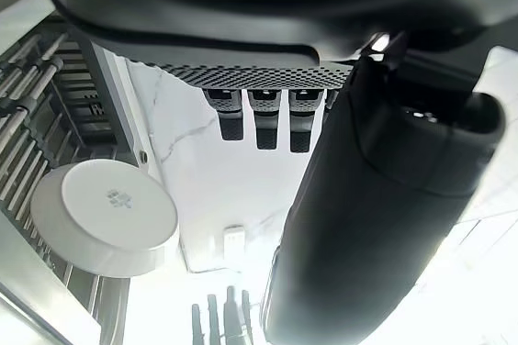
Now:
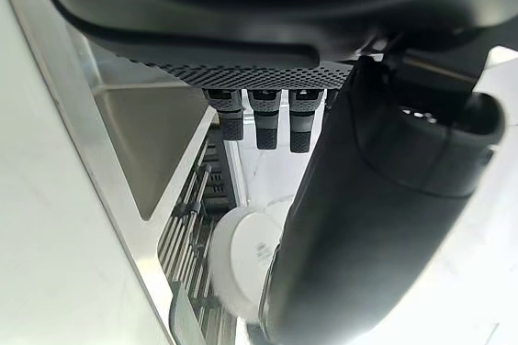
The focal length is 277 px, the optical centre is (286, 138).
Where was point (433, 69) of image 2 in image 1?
on the gripper
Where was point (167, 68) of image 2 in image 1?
on the gripper
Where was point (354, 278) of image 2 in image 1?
moved
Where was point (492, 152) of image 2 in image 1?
on the gripper
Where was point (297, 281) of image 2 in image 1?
on the gripper
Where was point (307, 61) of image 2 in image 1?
on the gripper
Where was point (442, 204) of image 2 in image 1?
on the gripper
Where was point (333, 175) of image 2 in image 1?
on the gripper
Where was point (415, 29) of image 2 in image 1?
on the gripper
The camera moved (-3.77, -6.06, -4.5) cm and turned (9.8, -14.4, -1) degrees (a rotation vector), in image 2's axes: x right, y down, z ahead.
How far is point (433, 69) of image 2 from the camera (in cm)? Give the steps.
Same point in image 1: it moves with the camera, so can't triangulate
Estimated depth ≈ 5.2 cm
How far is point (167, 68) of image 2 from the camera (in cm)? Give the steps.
Same point in image 1: it moves with the camera, so can't triangulate
Estimated depth ≈ 7.7 cm
